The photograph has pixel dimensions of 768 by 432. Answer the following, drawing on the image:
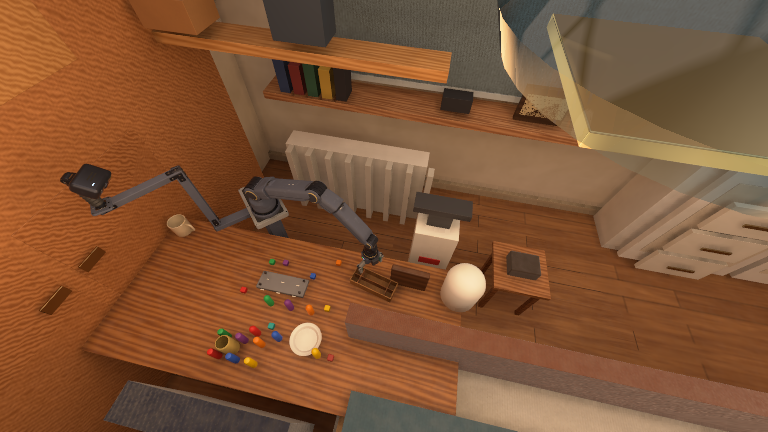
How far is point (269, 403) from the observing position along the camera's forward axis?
1.778 meters

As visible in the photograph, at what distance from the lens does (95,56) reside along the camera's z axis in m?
1.125

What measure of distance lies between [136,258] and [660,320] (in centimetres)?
334.4

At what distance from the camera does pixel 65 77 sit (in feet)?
3.433

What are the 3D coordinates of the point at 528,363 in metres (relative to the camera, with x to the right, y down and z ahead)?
(0.527, 0.538, 1.079)

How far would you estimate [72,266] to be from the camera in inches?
46.39

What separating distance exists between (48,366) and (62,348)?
6.7 cm

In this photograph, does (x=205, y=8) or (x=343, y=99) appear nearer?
(x=205, y=8)

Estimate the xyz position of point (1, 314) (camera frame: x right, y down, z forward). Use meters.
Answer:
(-1.284, 0.331, 0.992)

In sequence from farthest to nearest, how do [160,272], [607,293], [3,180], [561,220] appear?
[561,220] → [607,293] → [160,272] → [3,180]

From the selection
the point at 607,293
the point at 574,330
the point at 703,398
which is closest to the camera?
the point at 703,398

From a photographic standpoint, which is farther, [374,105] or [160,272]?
[374,105]

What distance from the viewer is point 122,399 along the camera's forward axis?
0.934 m

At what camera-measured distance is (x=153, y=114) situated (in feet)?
4.606

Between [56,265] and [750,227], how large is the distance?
3.474 meters

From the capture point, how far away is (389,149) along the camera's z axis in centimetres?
206.2

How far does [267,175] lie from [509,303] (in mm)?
2395

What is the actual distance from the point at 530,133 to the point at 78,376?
2.561m

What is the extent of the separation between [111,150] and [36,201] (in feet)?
1.040

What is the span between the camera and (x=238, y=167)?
6.995 ft

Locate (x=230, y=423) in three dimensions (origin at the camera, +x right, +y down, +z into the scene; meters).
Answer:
(-0.471, 0.637, 0.907)

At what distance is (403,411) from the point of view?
3.739 ft

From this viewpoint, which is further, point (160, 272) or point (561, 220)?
point (561, 220)
